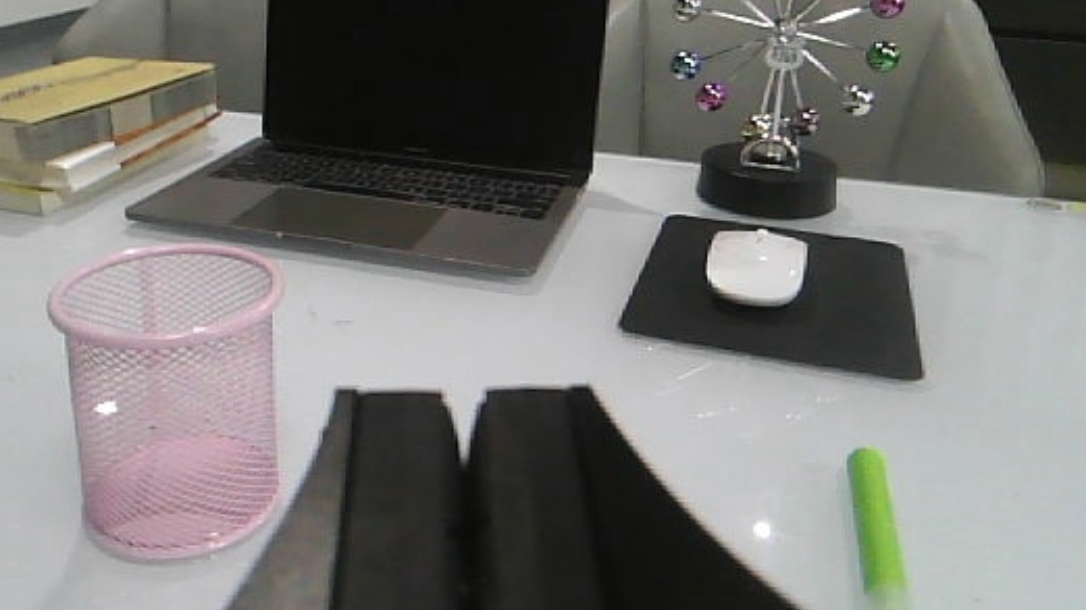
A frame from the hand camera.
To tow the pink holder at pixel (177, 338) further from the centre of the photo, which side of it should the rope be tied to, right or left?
left
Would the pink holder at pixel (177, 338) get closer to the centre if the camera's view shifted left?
yes
